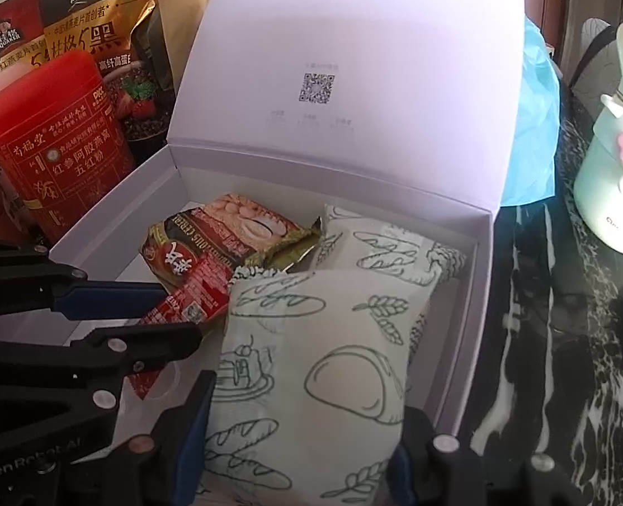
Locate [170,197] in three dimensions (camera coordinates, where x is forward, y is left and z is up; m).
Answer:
(0.243, 0.106, 0.044)

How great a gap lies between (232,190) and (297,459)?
0.193 metres

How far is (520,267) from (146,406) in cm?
24.9

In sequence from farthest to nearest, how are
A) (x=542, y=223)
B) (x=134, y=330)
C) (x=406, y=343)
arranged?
(x=542, y=223) > (x=134, y=330) > (x=406, y=343)

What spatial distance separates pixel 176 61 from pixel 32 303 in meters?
0.214

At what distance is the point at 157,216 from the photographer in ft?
0.777

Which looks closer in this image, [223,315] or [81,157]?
[223,315]

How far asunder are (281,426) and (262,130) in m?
0.172

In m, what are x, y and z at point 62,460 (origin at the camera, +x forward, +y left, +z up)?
(0.057, 0.062, -0.051)

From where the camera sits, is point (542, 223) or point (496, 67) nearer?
point (496, 67)

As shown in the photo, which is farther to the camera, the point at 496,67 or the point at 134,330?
the point at 496,67

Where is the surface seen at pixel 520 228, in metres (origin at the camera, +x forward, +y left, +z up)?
(0.233, -0.164, 0.023)

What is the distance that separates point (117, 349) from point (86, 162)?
16.6 cm

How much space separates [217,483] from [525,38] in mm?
325

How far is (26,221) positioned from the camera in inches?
9.81

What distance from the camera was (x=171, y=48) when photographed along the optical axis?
224 mm

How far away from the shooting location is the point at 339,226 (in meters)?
0.170

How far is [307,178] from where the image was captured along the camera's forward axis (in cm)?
20.1

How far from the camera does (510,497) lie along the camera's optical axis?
5.7 centimetres

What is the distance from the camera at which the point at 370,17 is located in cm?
16.7

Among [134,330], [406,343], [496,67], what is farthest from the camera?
[496,67]

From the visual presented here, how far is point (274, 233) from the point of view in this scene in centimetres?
19.5

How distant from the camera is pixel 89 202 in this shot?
21.2 centimetres
